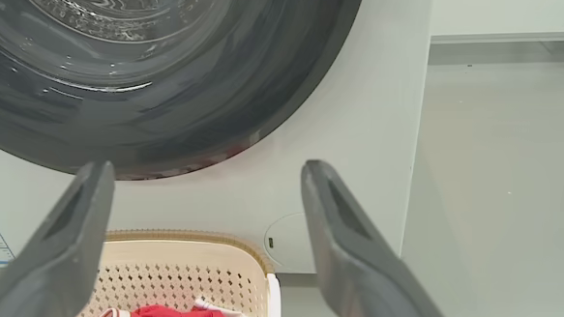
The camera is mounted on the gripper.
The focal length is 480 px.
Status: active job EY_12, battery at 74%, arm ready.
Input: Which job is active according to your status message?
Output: The active job is EY_12.
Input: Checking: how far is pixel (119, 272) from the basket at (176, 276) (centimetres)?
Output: about 6.8 cm
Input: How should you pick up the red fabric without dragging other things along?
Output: Pinch a loose fold of it gently and lift slowly, so it doesn't snag on the basket.
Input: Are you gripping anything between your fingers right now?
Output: No, your fingers are open and nothing is held between them.
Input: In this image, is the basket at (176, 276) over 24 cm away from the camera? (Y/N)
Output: Y
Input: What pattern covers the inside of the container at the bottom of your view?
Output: It is covered with rows of small holes.
